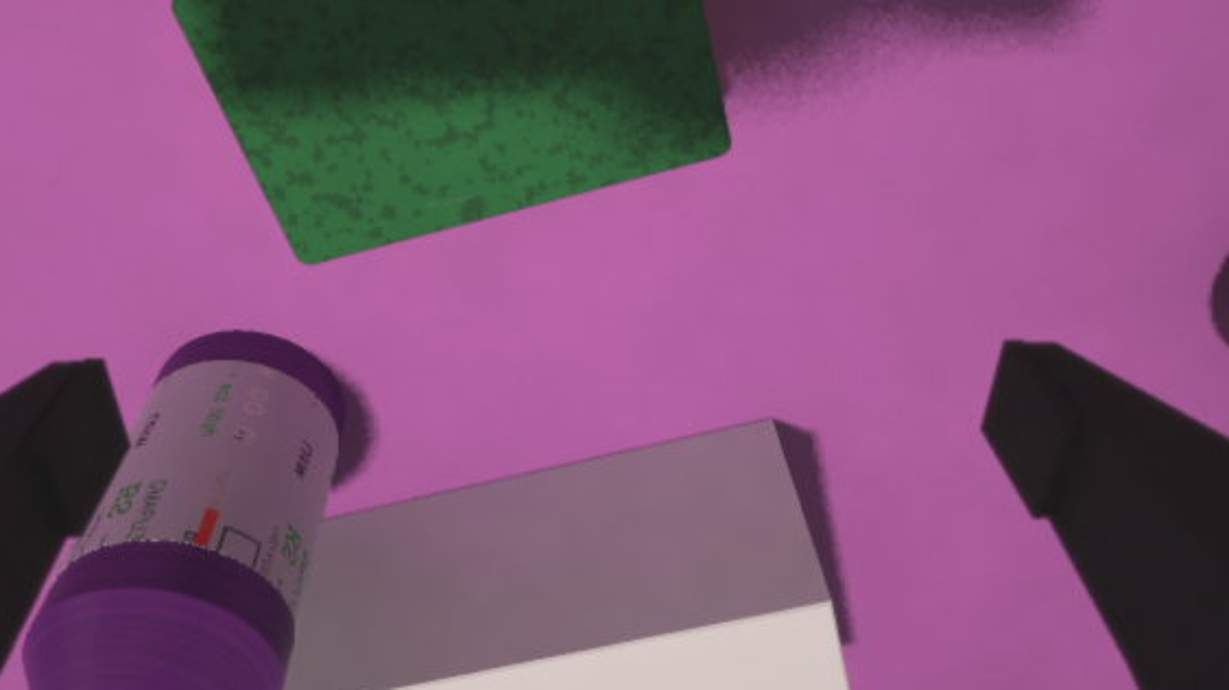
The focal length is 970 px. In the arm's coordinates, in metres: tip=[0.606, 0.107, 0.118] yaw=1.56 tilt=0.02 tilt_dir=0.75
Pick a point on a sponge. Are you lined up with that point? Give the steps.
Sponge: pixel (461, 55)
Where the gripper would land: (539, 50)
Error right in the picture ≈ -0.018 m
Error up in the picture ≈ -0.001 m
Picture right, in the arm's axes = (cos(yaw), sin(yaw)) = (cos(1.56), sin(1.56)) = (0.011, 1.000)
Picture up, in the arm's axes = (-sin(yaw), cos(yaw)) = (-1.000, 0.011)
Move = error right × picture right + error up × picture up = -0.018 × (0.011, 1.000) + (-0.001) × (-1.000, 0.011) = (0.001, -0.018) m
New position = tip + move = (0.606, 0.107) + (0.001, -0.018) = (0.607, 0.089) m
Length of the move = √(0.001² + (-0.018)²) = 0.018 m
Lined up (within 0.02 m)? 0.018 < 0.02, so yes
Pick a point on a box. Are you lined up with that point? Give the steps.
Box: pixel (564, 660)
Where the gripper would land: (539, 50)
Error right in the picture ≈ 0.002 m
Error up in the picture ≈ -0.163 m
Picture right, in the arm's axes = (cos(yaw), sin(yaw)) = (cos(1.56), sin(1.56)) = (0.011, 1.000)
Picture up, in the arm's axes = (-sin(yaw), cos(yaw)) = (-1.000, 0.011)
Move = error right × picture right + error up × picture up = 0.002 × (0.011, 1.000) + (-0.163) × (-1.000, 0.011) = (0.163, 0.000) m
New position = tip + move = (0.606, 0.107) + (0.163, 0.000) = (0.769, 0.107) m
Length of the move = √(0.163² + 0.000²) = 0.163 m
Lined up (within 0.02 m)? 0.163 ≥ 0.02, so no
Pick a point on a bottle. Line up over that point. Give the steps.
Bottle: pixel (184, 584)
Where the gripper would land: (539, 50)
Error right in the picture ≈ -0.084 m
Error up in the picture ≈ -0.103 m
Picture right, in the arm's axes = (cos(yaw), sin(yaw)) = (cos(1.56), sin(1.56)) = (0.011, 1.000)
Picture up, in the arm's axes = (-sin(yaw), cos(yaw)) = (-1.000, 0.011)
Move = error right × picture right + error up × picture up = -0.084 × (0.011, 1.000) + (-0.103) × (-1.000, 0.011) = (0.102, -0.085) m
New position = tip + move = (0.606, 0.107) + (0.102, -0.085) = (0.708, 0.022) m
Length of the move = √(0.102² + (-0.085)²) = 0.133 m
Lined up before the move (within 0.02 m)? 0.133 ≥ 0.02, so no
